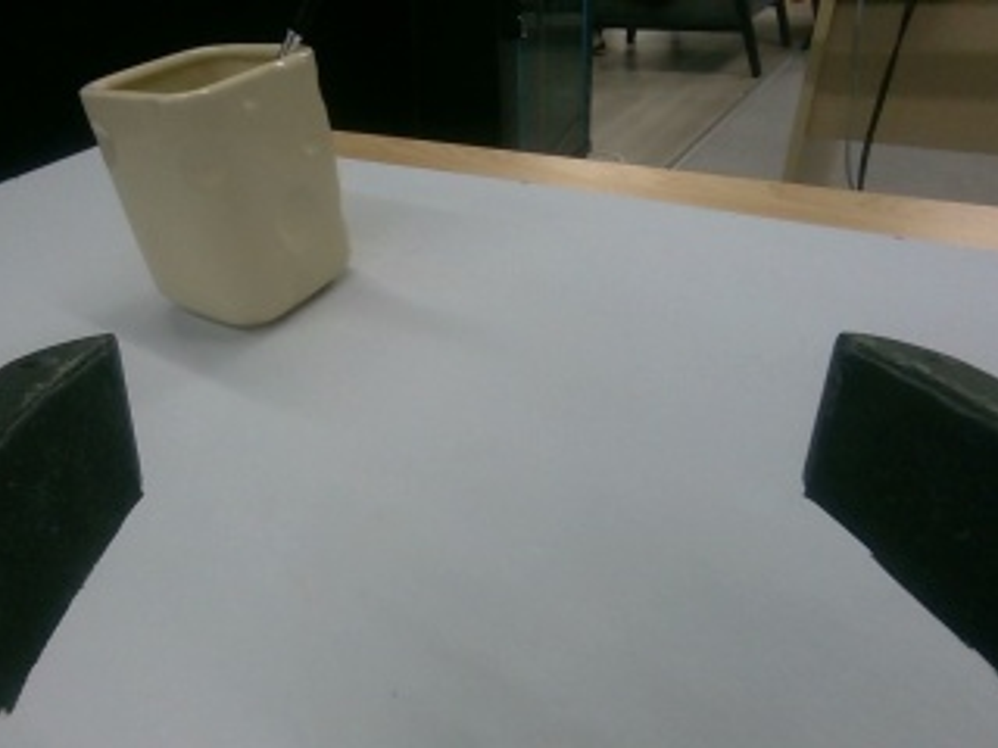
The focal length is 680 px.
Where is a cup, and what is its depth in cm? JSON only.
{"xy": [207, 116], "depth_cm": 25.7}
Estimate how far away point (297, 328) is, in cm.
31.5
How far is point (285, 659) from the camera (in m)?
0.18
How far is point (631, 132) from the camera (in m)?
2.58
